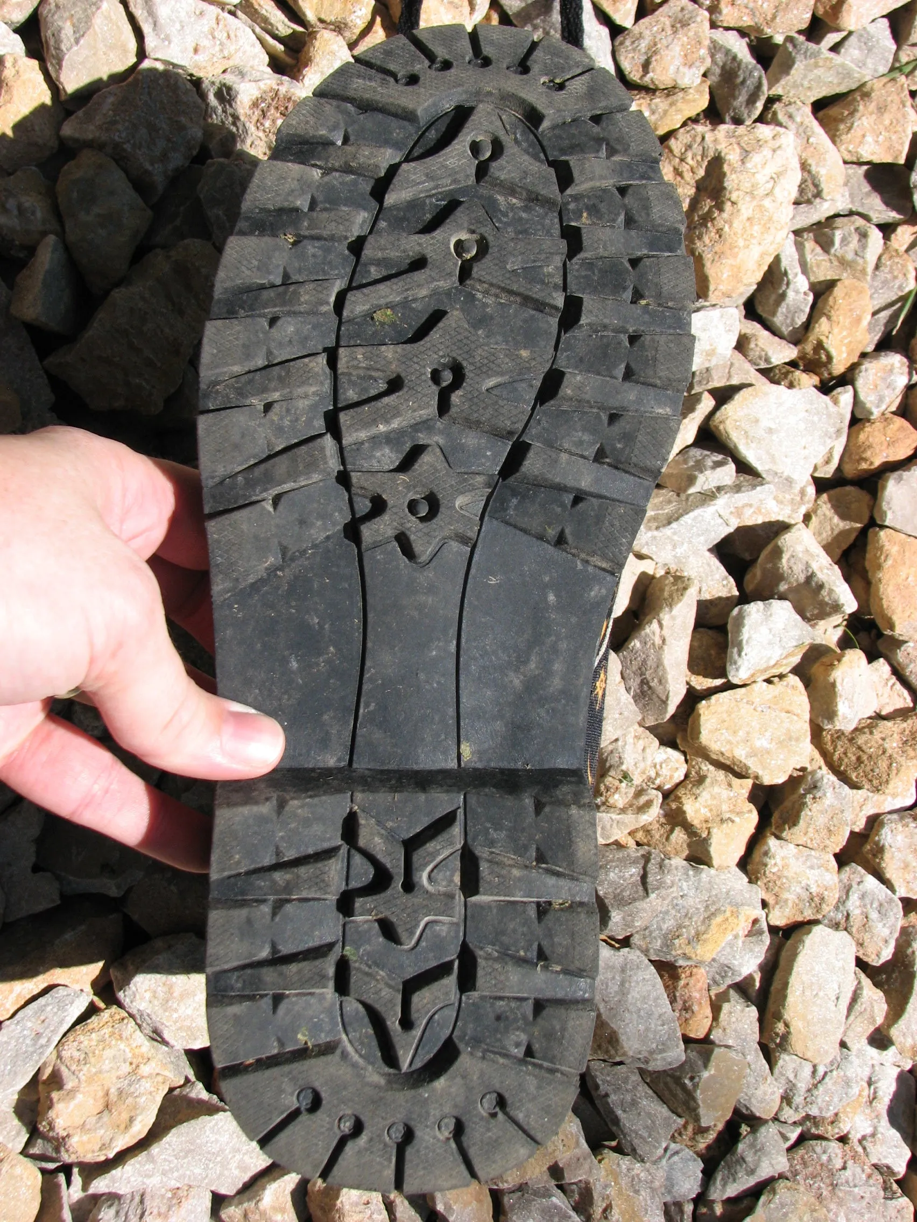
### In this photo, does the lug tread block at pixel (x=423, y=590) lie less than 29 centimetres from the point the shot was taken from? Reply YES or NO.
NO

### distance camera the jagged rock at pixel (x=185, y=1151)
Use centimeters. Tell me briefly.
Roughly 47.6 centimetres.

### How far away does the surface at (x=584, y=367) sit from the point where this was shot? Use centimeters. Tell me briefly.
About 45.3 centimetres.

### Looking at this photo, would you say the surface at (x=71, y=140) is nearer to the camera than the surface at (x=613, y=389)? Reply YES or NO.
NO

